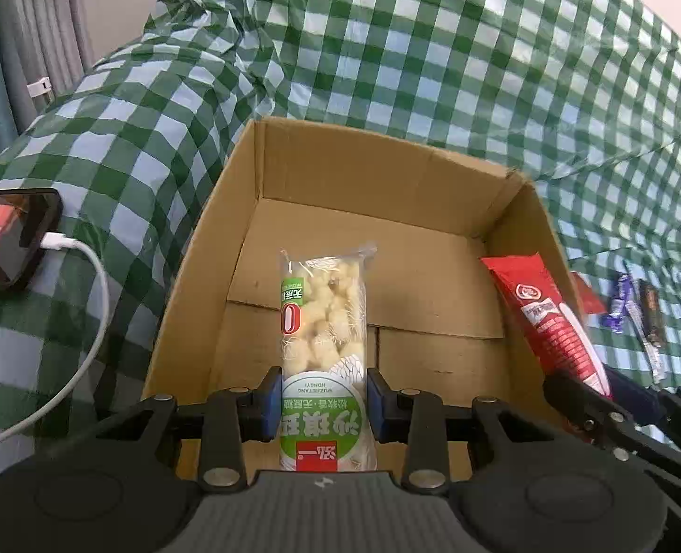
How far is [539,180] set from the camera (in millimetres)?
466

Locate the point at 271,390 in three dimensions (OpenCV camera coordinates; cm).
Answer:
(-2.3, 3.8, 11.0)

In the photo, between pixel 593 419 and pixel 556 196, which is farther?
pixel 556 196

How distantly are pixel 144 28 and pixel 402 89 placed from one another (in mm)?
470

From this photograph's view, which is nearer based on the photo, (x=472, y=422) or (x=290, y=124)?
(x=472, y=422)

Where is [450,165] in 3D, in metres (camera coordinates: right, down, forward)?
(0.105, -0.107, 0.312)

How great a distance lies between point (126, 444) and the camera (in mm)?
60

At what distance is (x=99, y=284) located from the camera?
0.623ft

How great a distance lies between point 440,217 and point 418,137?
7.23 inches

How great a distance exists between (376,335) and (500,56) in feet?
1.45

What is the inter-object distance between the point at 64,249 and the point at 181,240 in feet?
0.48

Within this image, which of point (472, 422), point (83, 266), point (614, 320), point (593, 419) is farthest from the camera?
point (614, 320)

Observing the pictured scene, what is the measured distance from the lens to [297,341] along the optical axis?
0.453 ft

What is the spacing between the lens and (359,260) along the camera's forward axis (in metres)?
0.16

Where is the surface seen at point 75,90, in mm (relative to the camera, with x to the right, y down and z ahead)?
(-265, -194, 240)

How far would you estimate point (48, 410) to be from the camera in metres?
0.12

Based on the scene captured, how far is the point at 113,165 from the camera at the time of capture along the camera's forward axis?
0.22 metres

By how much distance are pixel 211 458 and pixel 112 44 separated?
3.026ft

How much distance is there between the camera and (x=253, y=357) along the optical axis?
267 mm

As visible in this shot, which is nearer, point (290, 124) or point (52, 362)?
point (52, 362)

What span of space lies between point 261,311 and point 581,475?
268 mm

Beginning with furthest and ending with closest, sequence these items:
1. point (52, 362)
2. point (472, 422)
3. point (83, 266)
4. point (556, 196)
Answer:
point (556, 196) > point (83, 266) > point (52, 362) > point (472, 422)

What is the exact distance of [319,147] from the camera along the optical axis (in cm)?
31.2
